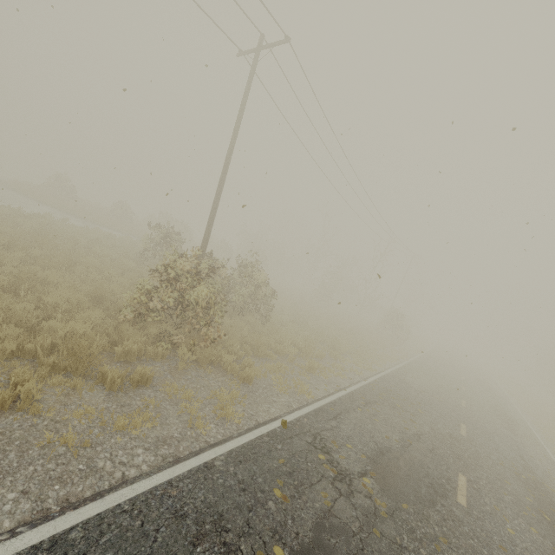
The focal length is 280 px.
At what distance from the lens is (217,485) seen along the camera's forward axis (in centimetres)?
407

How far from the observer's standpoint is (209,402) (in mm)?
6219

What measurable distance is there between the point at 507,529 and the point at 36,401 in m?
9.27

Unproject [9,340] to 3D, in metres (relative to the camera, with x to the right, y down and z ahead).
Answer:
(-5.00, 1.17, 5.18)

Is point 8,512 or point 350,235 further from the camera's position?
point 350,235

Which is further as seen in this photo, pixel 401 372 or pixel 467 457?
pixel 401 372

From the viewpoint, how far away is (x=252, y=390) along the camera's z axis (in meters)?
7.52

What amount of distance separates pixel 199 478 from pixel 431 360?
27.0 meters

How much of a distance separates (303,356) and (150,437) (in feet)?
26.9

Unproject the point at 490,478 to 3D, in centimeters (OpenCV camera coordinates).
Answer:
(588, 554, 766)

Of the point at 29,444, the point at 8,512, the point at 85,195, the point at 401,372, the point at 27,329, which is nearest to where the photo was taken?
the point at 8,512

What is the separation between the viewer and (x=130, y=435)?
4.52 meters

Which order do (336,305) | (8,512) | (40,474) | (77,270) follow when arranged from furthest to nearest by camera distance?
(336,305), (77,270), (40,474), (8,512)

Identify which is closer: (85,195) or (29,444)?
(29,444)

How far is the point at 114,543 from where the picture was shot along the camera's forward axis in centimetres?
292

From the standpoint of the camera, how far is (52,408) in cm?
436

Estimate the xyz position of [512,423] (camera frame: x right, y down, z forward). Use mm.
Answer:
(12786, 7935, 15070)

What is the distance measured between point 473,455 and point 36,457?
432 inches

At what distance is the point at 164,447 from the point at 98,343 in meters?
3.06

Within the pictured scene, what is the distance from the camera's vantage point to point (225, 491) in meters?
4.03
